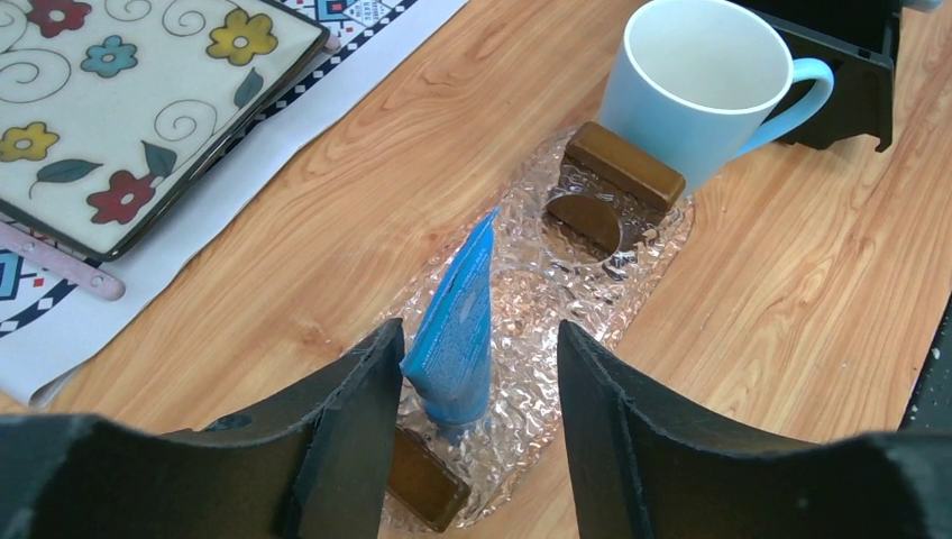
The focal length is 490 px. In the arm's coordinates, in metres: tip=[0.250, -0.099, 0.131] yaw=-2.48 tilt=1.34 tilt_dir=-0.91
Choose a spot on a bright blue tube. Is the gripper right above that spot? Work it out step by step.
Bright blue tube: at (455, 331)
Spot straight below the gripper: (480, 330)
Offset right in the image: about -0.007 m
Offset up in the image: about -0.010 m
Image right, in the arm's axes = (cos(yaw), sin(yaw)) = (cos(-2.48), sin(-2.48)) = (-0.789, -0.614)
Image up, in the arm's axes = (-sin(yaw), cos(yaw)) = (0.614, -0.789)
Move = offset right * image right + offset up * image up = -0.007 * (-0.789, -0.614) + (-0.010) * (0.614, -0.789) = (-0.001, 0.012) m
Target = tip + move = (0.250, -0.099) + (-0.001, 0.012) = (0.249, -0.087) m
Distance to move = sqrt((-0.001)^2 + 0.012^2) = 0.012 m
Lined up (within 0.02 m)? 0.012 < 0.02, so yes
